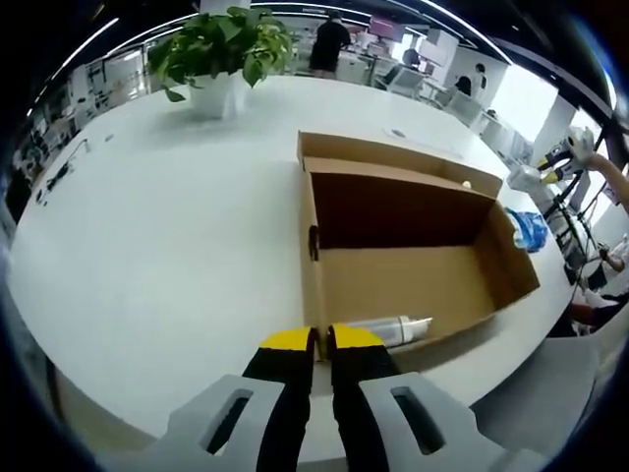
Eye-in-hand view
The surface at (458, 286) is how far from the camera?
About 23.5 centimeters.
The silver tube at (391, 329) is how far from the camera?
About 16.5 centimeters.
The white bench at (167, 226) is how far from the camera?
About 22.2 centimeters.
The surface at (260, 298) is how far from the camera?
About 19.6 centimeters.
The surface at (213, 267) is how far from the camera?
About 20.5 centimeters.
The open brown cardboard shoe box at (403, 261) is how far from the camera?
About 24.7 centimeters.
